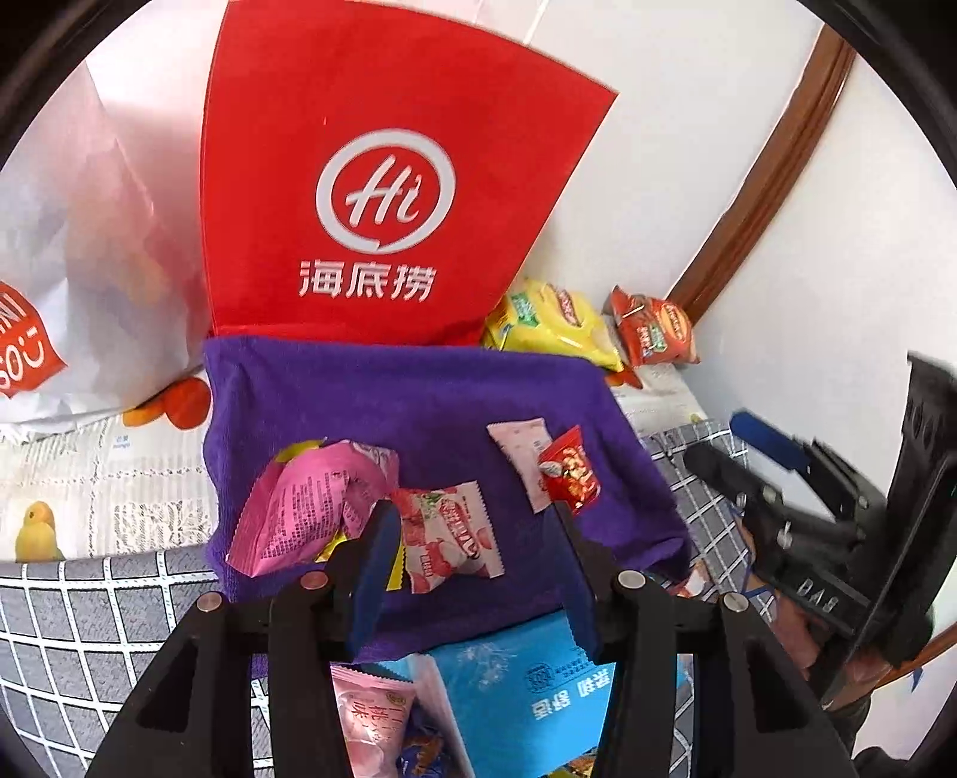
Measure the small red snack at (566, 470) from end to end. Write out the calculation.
Physical size ≈ 5.6 cm
Opposite edges: (556, 439), (580, 509)
Size in pixels = √((580 − 556)² + (509 − 439)²) = 74 px
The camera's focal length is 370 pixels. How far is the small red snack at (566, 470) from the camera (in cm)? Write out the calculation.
Depth = focal length × physical size / size in pixels = 370 × 5.6 / 74 = 28.0 cm
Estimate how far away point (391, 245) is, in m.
0.22
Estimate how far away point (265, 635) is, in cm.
6.1
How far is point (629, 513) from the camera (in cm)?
29.8
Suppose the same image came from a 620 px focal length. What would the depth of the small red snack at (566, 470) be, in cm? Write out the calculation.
Depth = focal length × physical size / size in pixels = 620 × 5.6 / 74 = 46.9 cm
